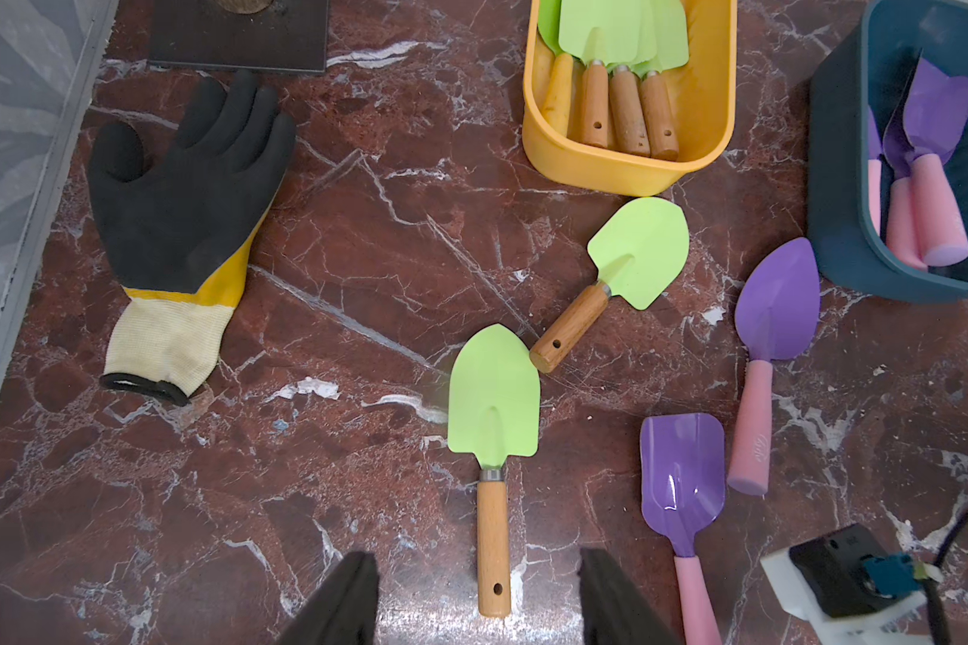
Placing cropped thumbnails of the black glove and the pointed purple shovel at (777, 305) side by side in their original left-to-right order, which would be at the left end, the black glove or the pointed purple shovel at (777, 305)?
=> the black glove
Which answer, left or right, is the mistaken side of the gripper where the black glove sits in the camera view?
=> right
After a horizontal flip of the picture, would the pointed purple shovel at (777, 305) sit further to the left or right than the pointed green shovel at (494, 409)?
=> left
